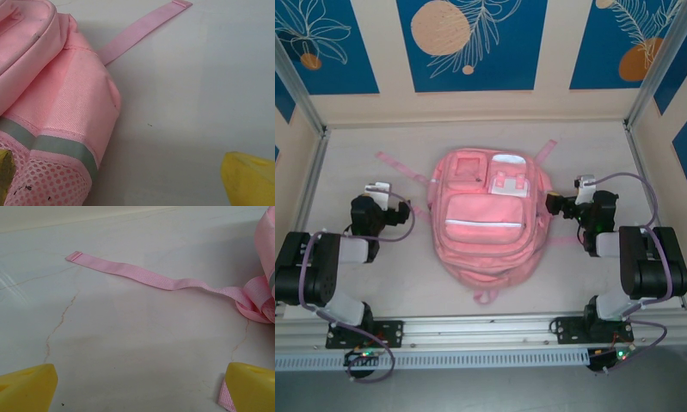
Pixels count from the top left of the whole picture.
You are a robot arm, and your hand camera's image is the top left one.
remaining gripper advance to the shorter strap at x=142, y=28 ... 0.21 m
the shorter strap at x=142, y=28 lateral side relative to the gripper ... right
